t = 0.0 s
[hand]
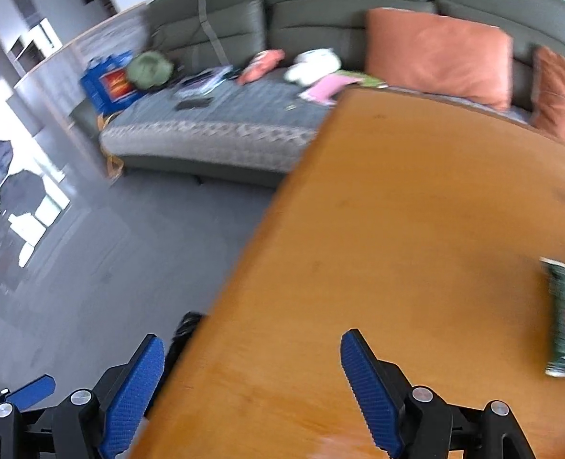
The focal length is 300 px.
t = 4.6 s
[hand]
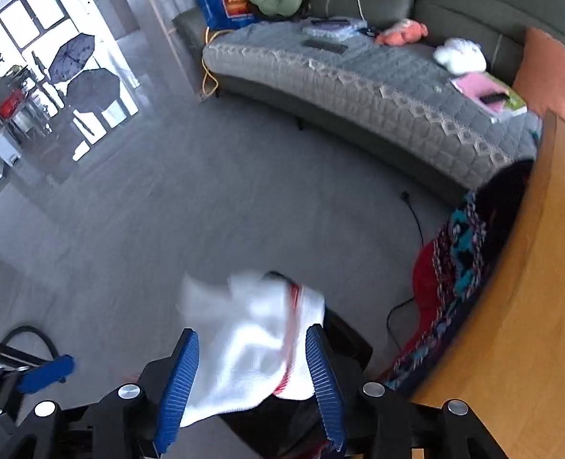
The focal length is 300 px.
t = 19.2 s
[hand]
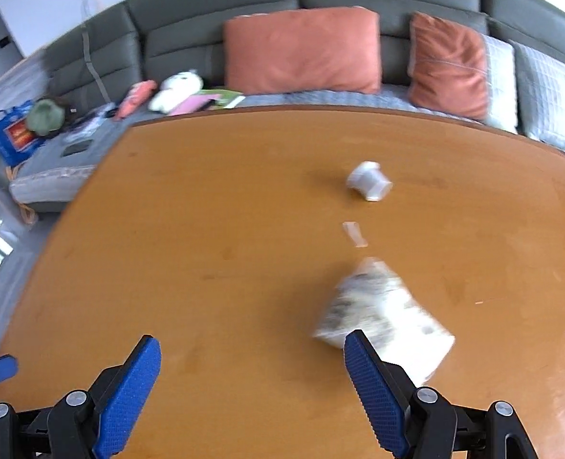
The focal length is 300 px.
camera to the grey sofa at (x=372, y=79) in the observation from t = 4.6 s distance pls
75.3 cm
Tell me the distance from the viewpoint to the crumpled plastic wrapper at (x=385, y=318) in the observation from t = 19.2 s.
16.2 cm
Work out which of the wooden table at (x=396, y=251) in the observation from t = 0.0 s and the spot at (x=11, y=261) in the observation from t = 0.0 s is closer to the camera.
the wooden table at (x=396, y=251) in the observation from t = 0.0 s
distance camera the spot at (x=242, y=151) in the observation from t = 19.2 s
32.8 cm
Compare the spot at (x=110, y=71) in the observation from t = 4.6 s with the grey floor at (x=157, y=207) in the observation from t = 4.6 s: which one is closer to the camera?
the grey floor at (x=157, y=207) in the observation from t = 4.6 s
